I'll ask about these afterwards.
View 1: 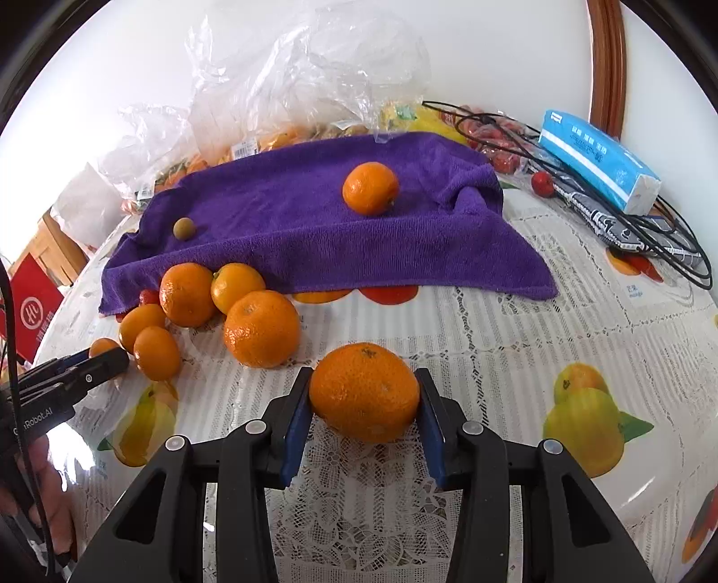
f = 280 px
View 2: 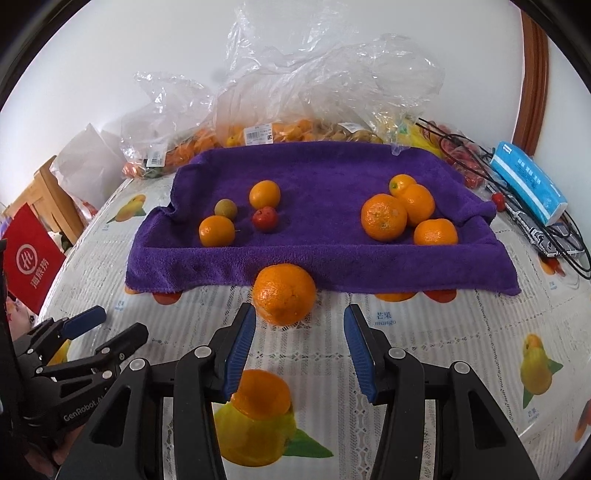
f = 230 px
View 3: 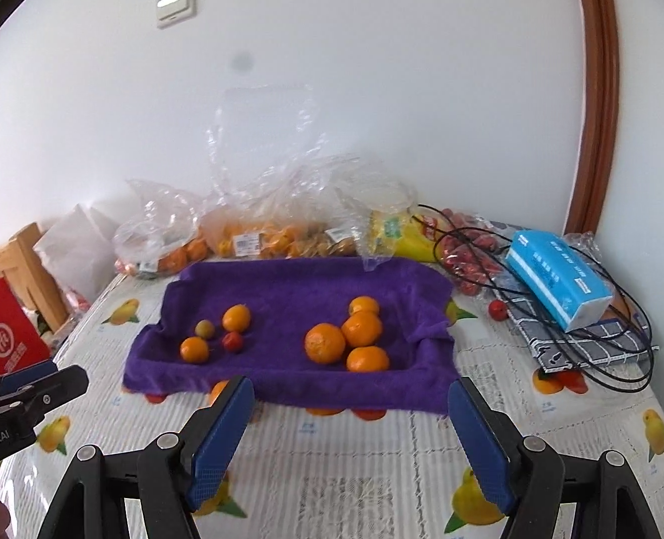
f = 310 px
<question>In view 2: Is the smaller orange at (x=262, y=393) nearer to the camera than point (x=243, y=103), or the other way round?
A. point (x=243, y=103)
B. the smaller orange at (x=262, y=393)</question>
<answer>B</answer>
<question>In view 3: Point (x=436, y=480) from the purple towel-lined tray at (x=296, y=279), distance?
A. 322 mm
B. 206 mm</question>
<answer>A</answer>
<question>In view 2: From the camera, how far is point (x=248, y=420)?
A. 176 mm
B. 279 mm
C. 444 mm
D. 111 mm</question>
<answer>D</answer>
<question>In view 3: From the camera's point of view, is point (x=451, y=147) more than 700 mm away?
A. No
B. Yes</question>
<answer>A</answer>
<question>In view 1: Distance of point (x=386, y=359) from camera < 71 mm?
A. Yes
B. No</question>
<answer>B</answer>
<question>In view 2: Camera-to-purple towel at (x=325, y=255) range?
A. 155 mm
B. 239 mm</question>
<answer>A</answer>
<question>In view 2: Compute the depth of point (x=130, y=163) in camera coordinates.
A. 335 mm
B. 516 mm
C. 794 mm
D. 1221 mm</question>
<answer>A</answer>
